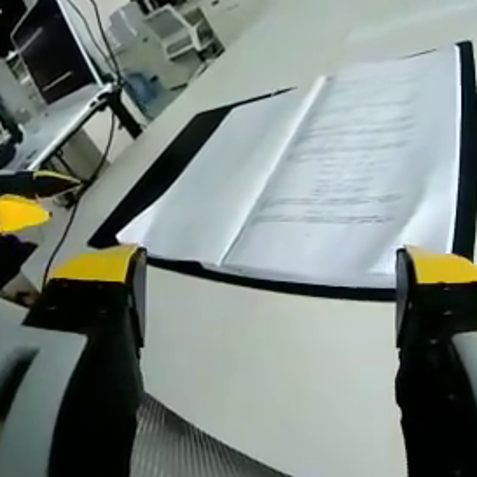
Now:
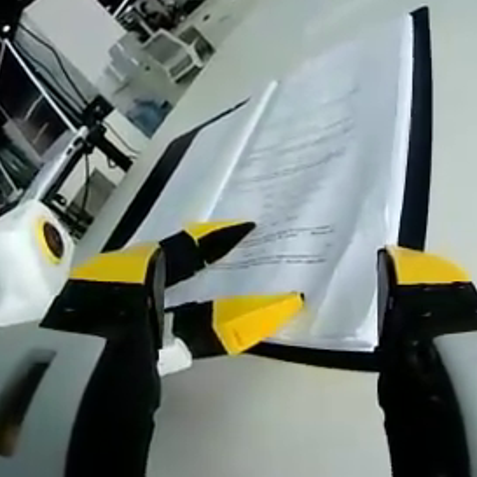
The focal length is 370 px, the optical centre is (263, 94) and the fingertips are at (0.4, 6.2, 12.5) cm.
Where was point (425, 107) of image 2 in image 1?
[472, 125]
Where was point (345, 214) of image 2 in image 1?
[410, 189]
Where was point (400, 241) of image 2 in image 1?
[455, 231]
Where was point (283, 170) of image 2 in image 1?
[343, 147]
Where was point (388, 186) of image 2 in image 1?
[450, 177]
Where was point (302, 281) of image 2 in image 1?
[367, 236]
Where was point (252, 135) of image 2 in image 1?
[306, 117]
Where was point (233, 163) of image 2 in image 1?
[288, 137]
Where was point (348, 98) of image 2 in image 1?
[408, 101]
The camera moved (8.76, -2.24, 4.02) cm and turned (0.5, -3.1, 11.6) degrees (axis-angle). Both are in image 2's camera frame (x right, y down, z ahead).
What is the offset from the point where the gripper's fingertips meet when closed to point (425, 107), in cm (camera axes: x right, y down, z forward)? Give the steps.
Same point in image 1: (472, 125)
Lens distortion: too large to triangulate
Depth ≈ 23.4 cm
Right of the camera ≈ 11.0 cm
Down from the camera ≈ 0.9 cm
From the fingertips = (right, down, depth) − fingertips = (11.0, 0.9, 23.4) − (0.4, 6.2, 12.5) = (10.6, -5.3, 10.9) cm
Would closing now pinch that exact spot? no
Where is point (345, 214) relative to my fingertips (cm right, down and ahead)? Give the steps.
Same point in image 1: (410, 189)
Lens distortion: too large to triangulate
Depth ≈ 20.1 cm
Right of the camera ≈ 4.7 cm
Down from the camera ≈ 6.9 cm
From the fingertips = (right, down, depth) − fingertips = (4.7, 6.9, 20.1) − (0.4, 6.2, 12.5) = (4.3, 0.7, 7.6) cm
Would closing now pinch that exact spot? no
